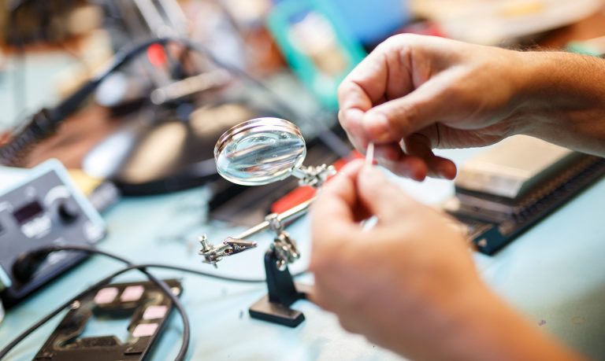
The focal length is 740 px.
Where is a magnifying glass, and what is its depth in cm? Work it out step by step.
Pixel: (266, 154)
Edge pixels: (214, 146), (332, 168)
Size in the image = √((332 − 214)² + (168 − 146)²) = 120 px
Real size ≈ 8.1 cm
Depth = focal length × real size / size in the image = 740 × 8.1 / 120 = 50.0 cm
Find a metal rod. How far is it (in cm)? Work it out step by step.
Pixel: (280, 218)
Edge pixels: (235, 237), (314, 200)
Size in the image = √((314 − 235)² + (237 − 200)²) = 87 px
Real size ≈ 6.1 cm
Depth = focal length × real size / size in the image = 740 × 6.1 / 87 = 51.9 cm
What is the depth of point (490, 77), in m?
0.50
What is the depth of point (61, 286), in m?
0.65
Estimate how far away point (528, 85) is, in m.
0.52
